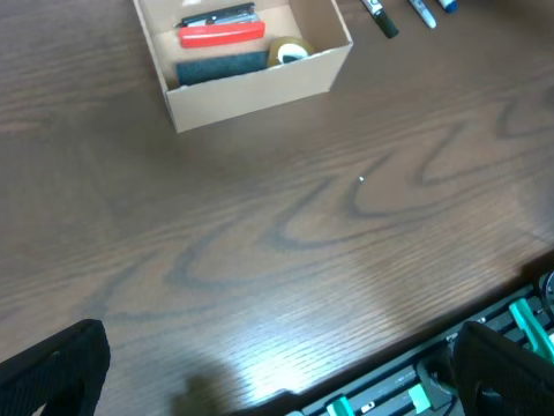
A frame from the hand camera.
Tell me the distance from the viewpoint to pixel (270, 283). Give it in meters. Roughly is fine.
Roughly 0.41 meters.
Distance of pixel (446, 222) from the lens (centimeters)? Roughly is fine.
About 45 centimeters.
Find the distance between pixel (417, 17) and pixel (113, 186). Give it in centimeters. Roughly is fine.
I'd say 45 centimeters.
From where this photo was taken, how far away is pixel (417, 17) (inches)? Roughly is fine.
It's about 20 inches away.
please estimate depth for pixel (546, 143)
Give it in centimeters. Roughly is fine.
Close to 49 centimeters.
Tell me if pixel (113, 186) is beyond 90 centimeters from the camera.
No
